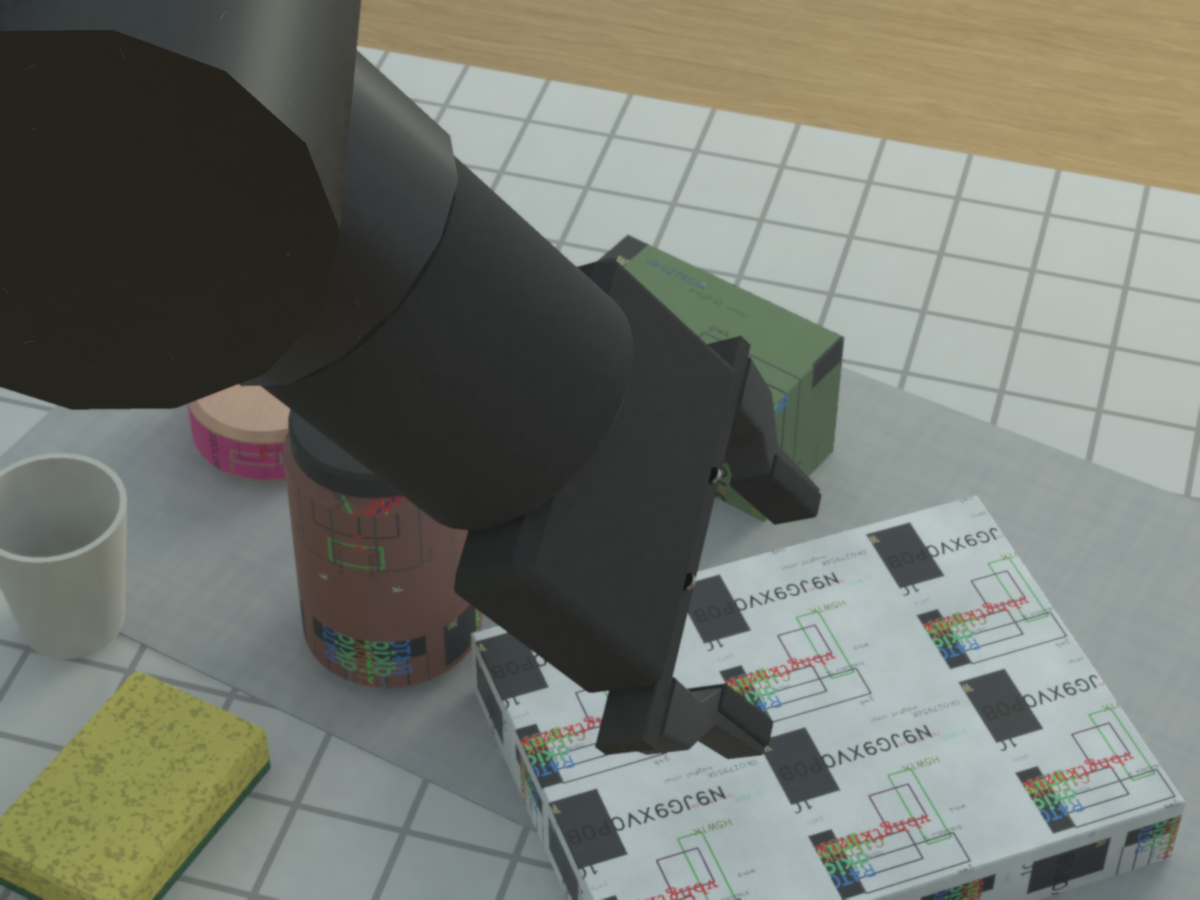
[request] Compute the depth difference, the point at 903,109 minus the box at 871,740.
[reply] approximately 151.8 cm
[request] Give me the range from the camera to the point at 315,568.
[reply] approximately 114.1 cm
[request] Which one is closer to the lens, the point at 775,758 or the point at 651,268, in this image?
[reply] the point at 775,758
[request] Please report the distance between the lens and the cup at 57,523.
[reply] approximately 120.8 cm
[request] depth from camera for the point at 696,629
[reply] approximately 116.1 cm
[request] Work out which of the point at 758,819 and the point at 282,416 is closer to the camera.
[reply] the point at 758,819
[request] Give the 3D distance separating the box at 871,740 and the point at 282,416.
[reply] approximately 34.9 cm
